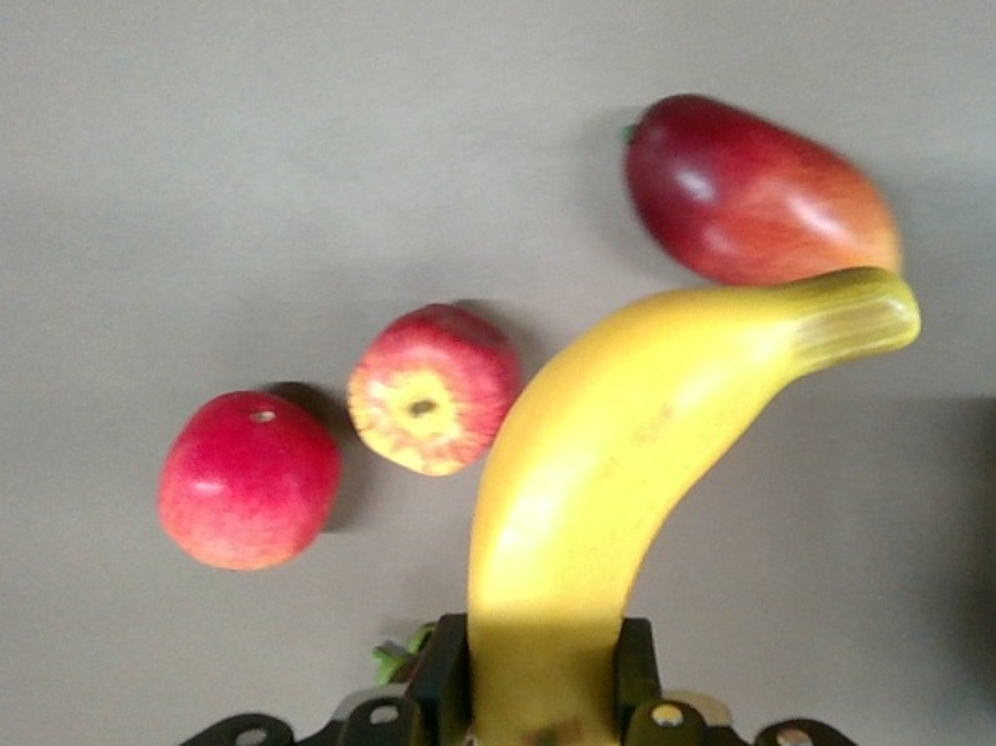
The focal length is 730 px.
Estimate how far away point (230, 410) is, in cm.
31.3
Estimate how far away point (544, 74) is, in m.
0.31
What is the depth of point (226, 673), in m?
0.41
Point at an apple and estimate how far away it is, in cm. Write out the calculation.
Position in the image: (250, 474)
Endpoints: (209, 563), (289, 403)
Span in the image = sqrt((289 - 209)**2 + (563 - 403)**2) = 179 px
True span ~ 7.6 cm
Depth = focal length * true span / span in the image = 730 * 7.6 / 179 = 31.0 cm
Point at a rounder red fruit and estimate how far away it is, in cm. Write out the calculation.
Position in the image: (435, 384)
Endpoints: (393, 461), (472, 314)
Span in the image = sqrt((472 - 393)**2 + (461 - 314)**2) = 167 px
True span ~ 6.9 cm
Depth = focal length * true span / span in the image = 730 * 6.9 / 167 = 30.2 cm
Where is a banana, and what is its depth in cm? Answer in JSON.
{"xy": [626, 418], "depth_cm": 13.0}
